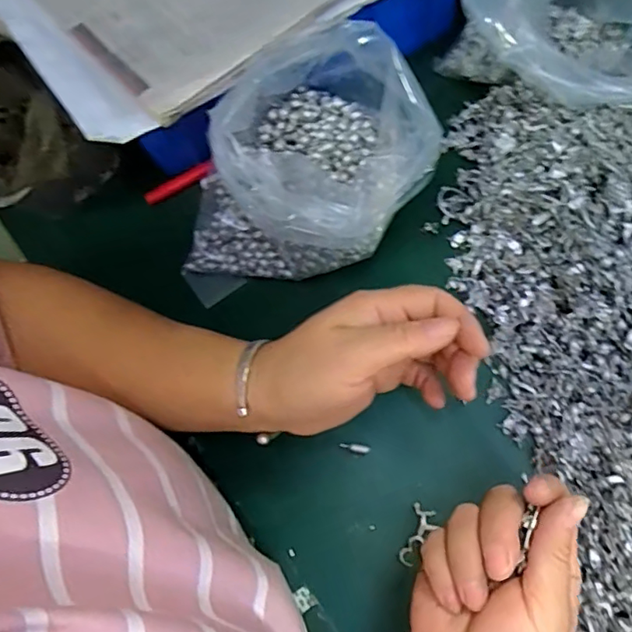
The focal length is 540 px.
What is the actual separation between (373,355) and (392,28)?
11.51 inches

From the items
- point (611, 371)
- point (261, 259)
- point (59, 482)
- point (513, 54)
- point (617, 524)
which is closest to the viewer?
point (59, 482)

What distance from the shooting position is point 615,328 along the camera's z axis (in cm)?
31.3

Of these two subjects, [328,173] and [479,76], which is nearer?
[328,173]

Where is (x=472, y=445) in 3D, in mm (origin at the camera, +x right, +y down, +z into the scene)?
(108, 88, 345)

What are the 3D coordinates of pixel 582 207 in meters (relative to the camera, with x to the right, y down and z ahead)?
(0.172, -0.070, 0.319)

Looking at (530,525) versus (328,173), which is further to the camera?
(328,173)

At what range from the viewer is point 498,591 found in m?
0.228

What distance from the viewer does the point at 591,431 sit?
308 mm

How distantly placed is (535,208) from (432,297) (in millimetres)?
140

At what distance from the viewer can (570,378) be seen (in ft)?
1.068

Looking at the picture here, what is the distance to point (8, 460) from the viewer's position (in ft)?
0.724

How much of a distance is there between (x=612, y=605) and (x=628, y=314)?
0.575ft

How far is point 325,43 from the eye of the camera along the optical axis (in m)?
0.370

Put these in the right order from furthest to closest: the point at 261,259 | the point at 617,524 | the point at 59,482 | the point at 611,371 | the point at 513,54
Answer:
the point at 261,259, the point at 513,54, the point at 611,371, the point at 617,524, the point at 59,482

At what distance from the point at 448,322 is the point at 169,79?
0.235 metres

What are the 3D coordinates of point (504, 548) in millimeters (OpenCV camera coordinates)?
(88, 107, 228)

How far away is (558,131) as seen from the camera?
36.3 cm

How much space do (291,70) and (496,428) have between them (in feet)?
0.916

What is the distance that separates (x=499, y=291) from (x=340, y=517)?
0.190 m

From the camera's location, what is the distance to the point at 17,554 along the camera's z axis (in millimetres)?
214

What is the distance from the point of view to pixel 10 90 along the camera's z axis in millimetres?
488

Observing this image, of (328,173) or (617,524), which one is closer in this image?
(617,524)
